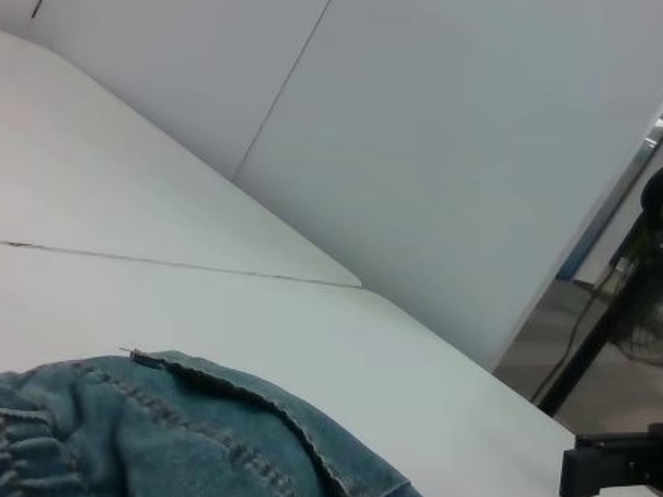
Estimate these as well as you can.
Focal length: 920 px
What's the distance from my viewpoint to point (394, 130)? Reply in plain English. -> It's about 100.9cm away.
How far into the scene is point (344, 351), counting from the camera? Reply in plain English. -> It's 70.1cm away.
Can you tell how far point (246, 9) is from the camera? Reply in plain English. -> The depth is 111.2cm.
